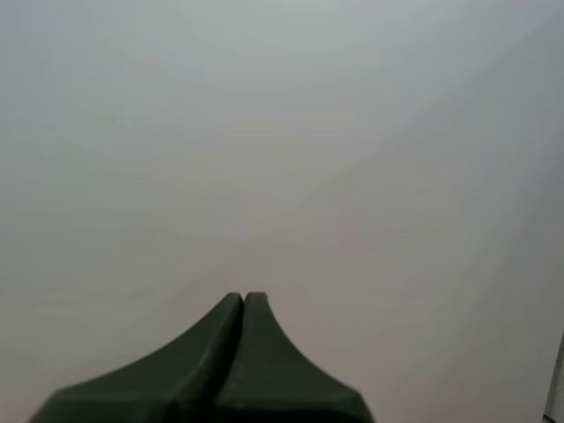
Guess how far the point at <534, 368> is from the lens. about 467 mm
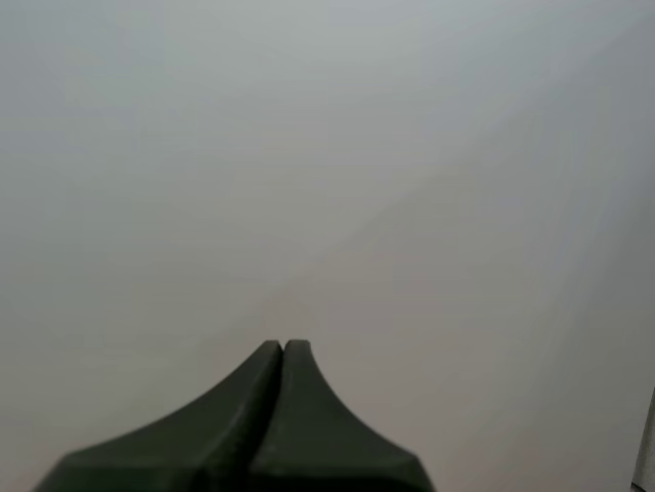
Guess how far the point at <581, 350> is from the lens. about 432 mm
